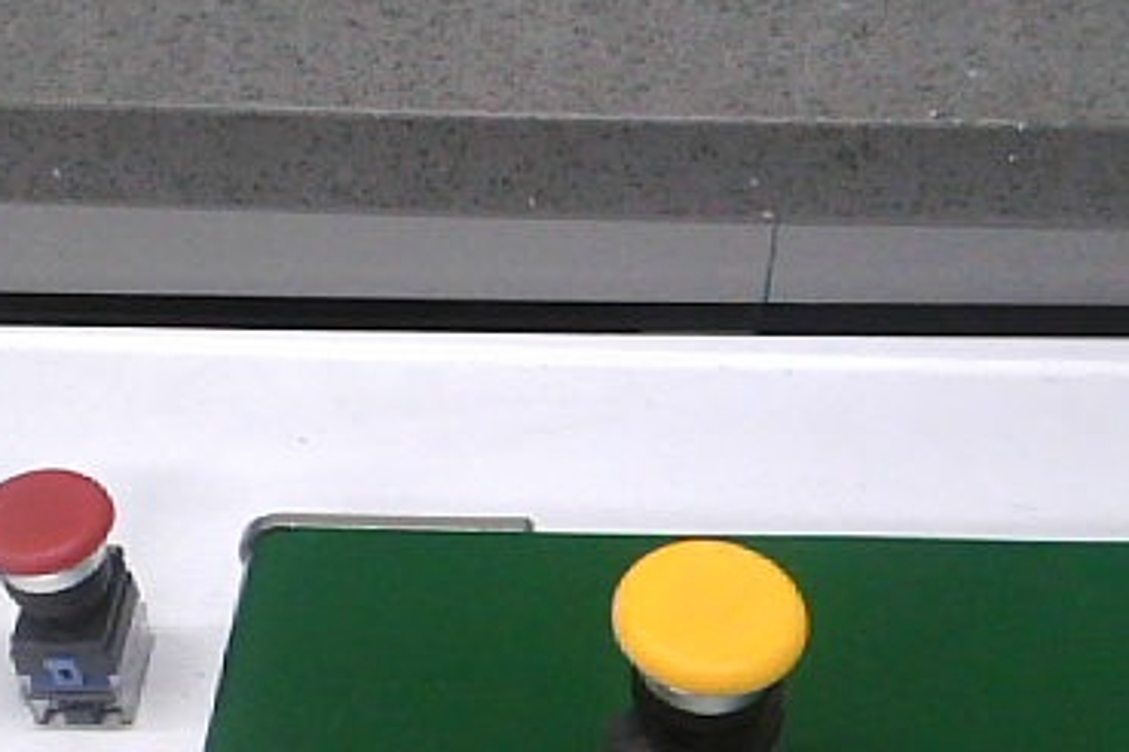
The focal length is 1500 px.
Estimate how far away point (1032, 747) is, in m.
0.36
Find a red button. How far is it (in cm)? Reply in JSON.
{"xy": [41, 521], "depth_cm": 40.4}
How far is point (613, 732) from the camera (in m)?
0.35
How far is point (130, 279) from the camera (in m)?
0.57
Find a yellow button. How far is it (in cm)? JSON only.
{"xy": [708, 612], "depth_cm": 30.4}
